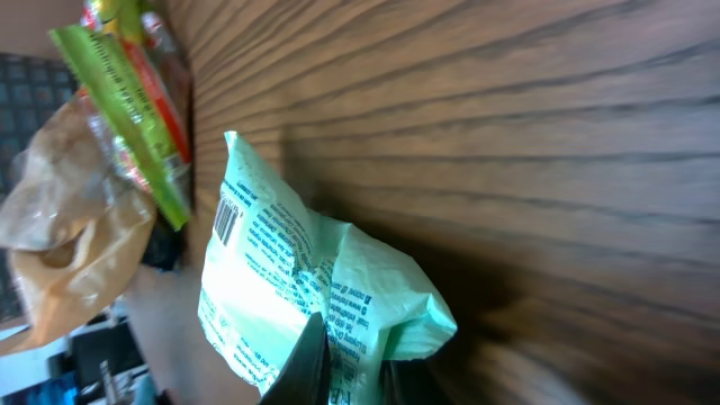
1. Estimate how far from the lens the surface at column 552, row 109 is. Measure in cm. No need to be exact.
7 centimeters
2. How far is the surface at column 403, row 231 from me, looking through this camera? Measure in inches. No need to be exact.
4 inches
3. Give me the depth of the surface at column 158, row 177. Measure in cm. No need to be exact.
25 centimeters
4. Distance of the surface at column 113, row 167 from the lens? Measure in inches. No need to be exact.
10 inches
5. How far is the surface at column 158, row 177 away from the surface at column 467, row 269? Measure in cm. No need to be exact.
23 centimeters
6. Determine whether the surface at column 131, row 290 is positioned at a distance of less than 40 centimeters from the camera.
no
